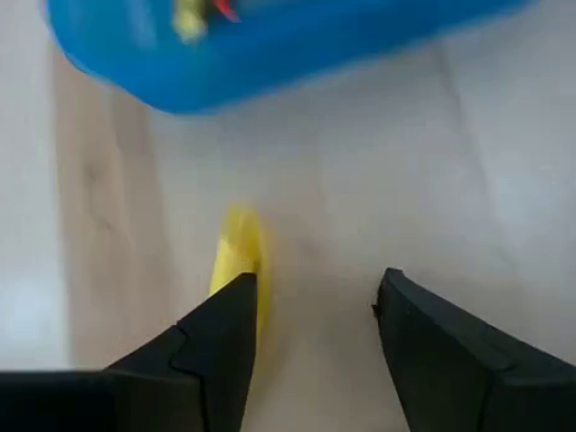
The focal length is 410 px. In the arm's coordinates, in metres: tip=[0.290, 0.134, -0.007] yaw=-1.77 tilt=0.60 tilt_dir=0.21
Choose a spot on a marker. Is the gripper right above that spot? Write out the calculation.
Marker: pixel (241, 250)
Spot straight below the gripper: (321, 290)
Error right in the picture ≈ -0.022 m
Error up in the picture ≈ 0.011 m
Picture right, in the arm's axes = (cos(yaw), sin(yaw)) = (cos(-1.77), sin(-1.77)) = (-0.198, -0.980)
Picture up, in the arm's axes = (-sin(yaw), cos(yaw)) = (0.980, -0.198)
Move = error right × picture right + error up × picture up = -0.022 × (-0.198, -0.980) + 0.011 × (0.980, -0.198) = (0.015, 0.019) m
Goal = tip + move = (0.290, 0.134) + (0.015, 0.019) = (0.305, 0.153) m
Length of the move = √(0.015² + 0.019²) = 0.024 m
Lined up (within 0.02 m)? 0.024 ≥ 0.02, so no
